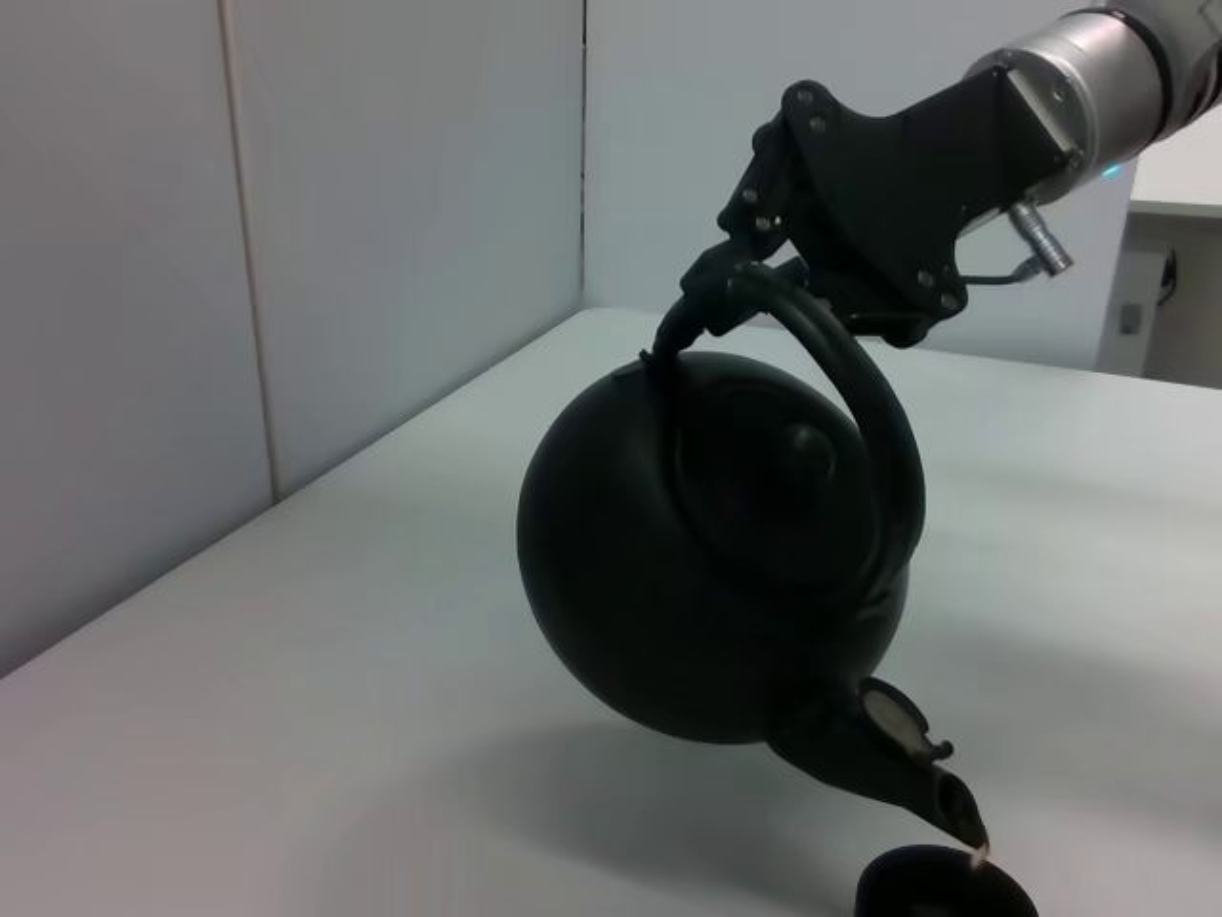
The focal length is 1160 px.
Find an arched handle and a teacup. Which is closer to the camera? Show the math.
Arched handle: pixel (863, 392), depth: about 30.7 cm
Teacup: pixel (946, 891), depth: about 34.4 cm
Depths: 30.7 < 34.4
Closer to the camera: arched handle
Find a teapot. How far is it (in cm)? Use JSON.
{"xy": [707, 554], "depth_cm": 33.0}
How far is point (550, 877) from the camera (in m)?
0.39
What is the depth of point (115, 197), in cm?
49.5
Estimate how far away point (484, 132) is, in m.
0.76
